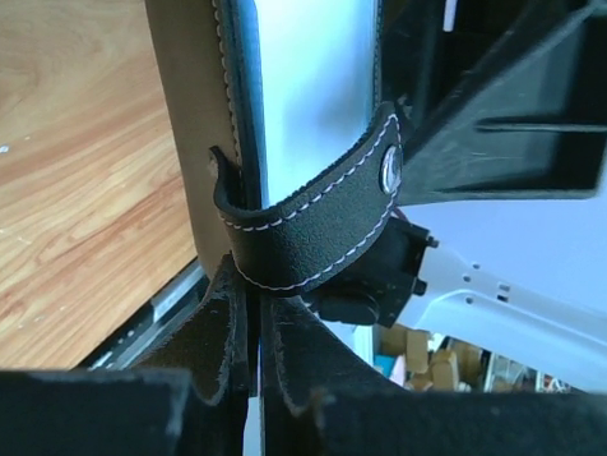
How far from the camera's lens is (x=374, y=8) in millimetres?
126

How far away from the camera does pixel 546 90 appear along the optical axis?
179mm

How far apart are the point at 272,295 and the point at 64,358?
0.812 feet

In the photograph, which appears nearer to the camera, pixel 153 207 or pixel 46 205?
pixel 46 205

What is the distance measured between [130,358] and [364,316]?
18.9cm

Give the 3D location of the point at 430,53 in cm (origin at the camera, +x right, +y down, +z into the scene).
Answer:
(4.8, -6.7, 21.1)

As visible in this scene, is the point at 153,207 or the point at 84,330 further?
the point at 153,207

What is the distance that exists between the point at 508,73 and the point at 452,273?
0.30 metres

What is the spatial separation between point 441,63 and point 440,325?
0.28m

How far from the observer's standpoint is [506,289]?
1.495ft

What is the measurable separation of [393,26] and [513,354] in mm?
324

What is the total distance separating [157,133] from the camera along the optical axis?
0.36 m

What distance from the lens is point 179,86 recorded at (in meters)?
0.13

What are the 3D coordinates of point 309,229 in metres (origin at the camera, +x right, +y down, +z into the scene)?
(0.001, 0.000, 0.115)

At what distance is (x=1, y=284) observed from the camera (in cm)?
26.6

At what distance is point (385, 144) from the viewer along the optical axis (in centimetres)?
12.4

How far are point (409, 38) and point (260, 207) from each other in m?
0.12

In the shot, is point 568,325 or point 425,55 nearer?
point 425,55

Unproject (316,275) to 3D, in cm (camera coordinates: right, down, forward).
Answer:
(0.3, 1.0, 12.0)

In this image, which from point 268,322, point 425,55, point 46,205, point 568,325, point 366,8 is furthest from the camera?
point 568,325

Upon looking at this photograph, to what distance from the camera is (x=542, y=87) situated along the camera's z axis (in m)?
0.18

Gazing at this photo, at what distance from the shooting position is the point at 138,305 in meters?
0.37

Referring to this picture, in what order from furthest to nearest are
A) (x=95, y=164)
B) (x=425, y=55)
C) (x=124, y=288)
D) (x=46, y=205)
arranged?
(x=124, y=288) → (x=95, y=164) → (x=46, y=205) → (x=425, y=55)
